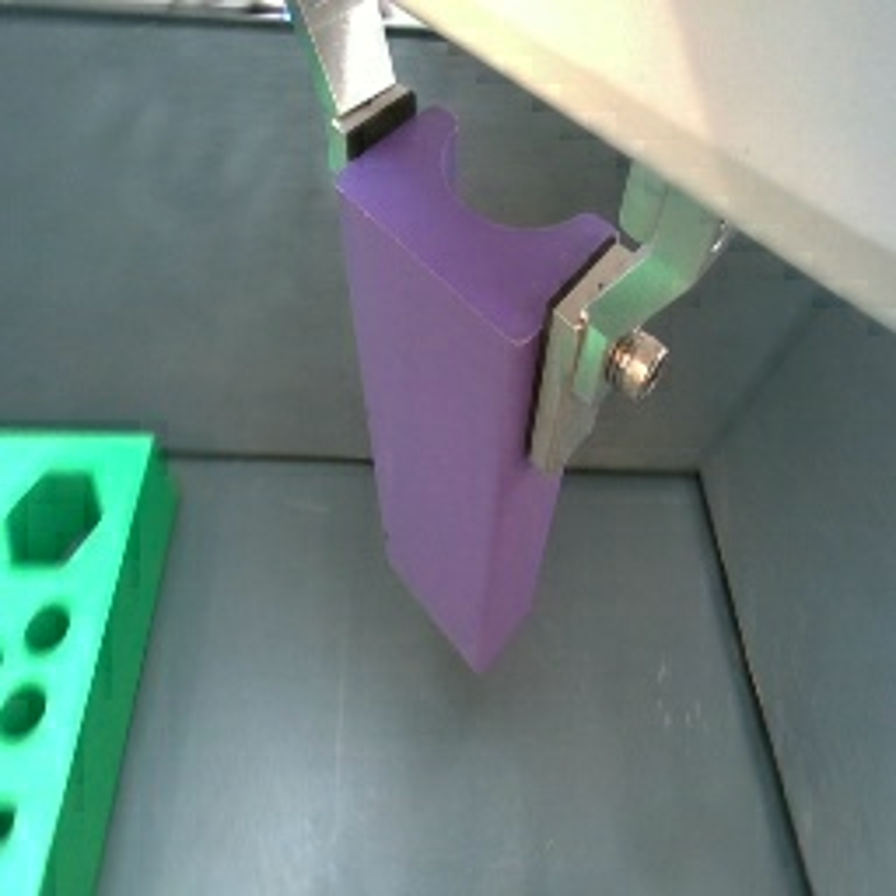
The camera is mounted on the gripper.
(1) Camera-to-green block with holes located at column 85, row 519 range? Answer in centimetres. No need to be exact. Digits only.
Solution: 35
